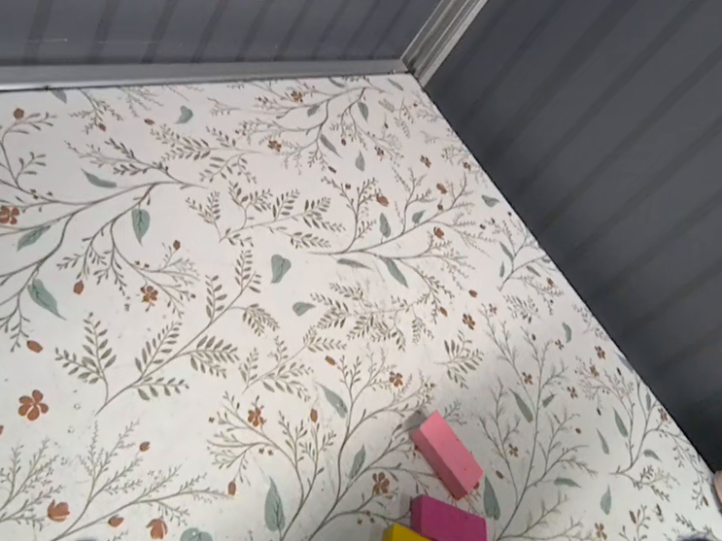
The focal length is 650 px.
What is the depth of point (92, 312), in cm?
44.1
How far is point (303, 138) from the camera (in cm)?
68.9
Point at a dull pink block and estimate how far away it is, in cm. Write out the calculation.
Location: (435, 442)
Endpoints: (423, 424), (472, 488)
Apparent size = √((472 - 423)² + (488 - 424)²) = 81 px
Real size ≈ 6.0 cm
Distance from the camera = focal length × real size / apparent size = 650 × 6.0 / 81 = 48.1 cm
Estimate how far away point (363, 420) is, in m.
0.51
